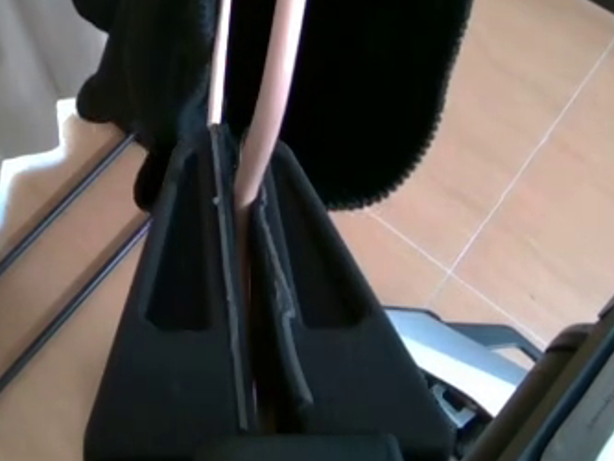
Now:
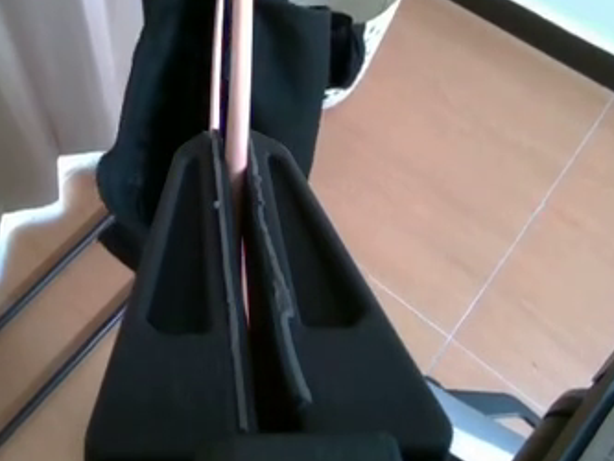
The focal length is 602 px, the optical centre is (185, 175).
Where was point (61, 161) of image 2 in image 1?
[60, 104]
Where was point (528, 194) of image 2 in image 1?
[532, 127]
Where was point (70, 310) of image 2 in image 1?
[72, 251]
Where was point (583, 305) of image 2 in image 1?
[584, 238]
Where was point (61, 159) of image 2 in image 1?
[60, 103]
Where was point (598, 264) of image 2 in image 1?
[600, 197]
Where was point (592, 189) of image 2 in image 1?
[598, 121]
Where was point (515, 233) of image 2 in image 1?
[518, 167]
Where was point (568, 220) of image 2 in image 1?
[572, 153]
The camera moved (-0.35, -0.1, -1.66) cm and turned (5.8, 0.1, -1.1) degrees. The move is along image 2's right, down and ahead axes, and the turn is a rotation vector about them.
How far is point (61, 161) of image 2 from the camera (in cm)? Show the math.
Match in image 1: (60, 104)
Lens distortion: small
With the camera's turn undone = (60, 104) rotated by (-5.8, -0.1, 1.1) degrees = (61, 163)
Shift in y = 163 − 161 = 2 px, too small to triangulate
Estimated depth ≈ 133.2 cm
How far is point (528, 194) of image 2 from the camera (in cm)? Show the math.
Match in image 1: (532, 127)
Lens distortion: small
With the camera's turn undone = (532, 127) rotated by (-5.8, -0.1, 1.1) degrees = (530, 195)
Shift in x = 530 − 528 = 2 px, too small to triangulate
Estimated depth ≈ 128.1 cm
